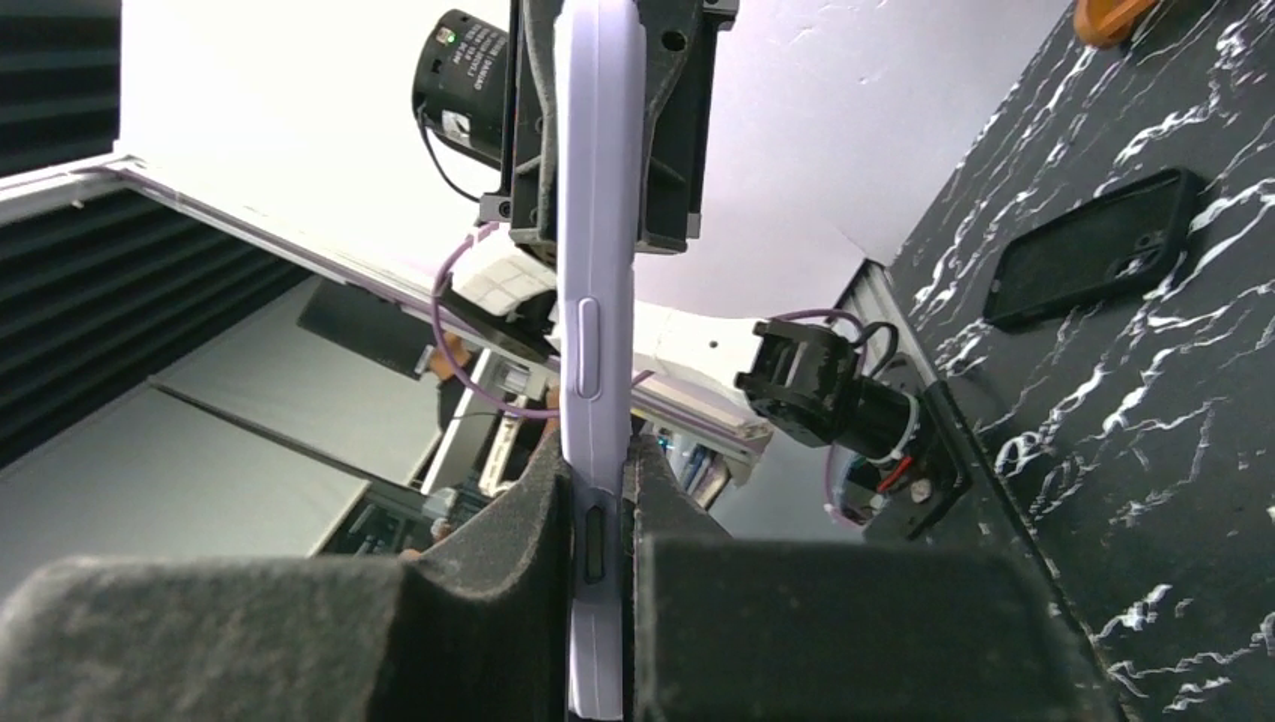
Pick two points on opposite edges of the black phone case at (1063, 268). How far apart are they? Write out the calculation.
True size ≈ 15.3 cm
Edges: (985, 302), (1192, 213)
Size in pixels = √((1192 - 985)² + (302 - 213)²) = 225 px
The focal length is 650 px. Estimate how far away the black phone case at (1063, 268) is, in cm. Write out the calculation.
Depth = focal length × true size / size in pixels = 650 × 15.3 / 225 = 44.2 cm
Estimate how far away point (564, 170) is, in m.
0.105
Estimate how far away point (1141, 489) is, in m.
0.320
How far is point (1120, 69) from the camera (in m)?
0.487
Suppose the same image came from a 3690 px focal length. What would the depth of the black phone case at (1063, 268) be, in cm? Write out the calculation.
Depth = focal length × true size / size in pixels = 3690 × 15.3 / 225 = 250.9 cm
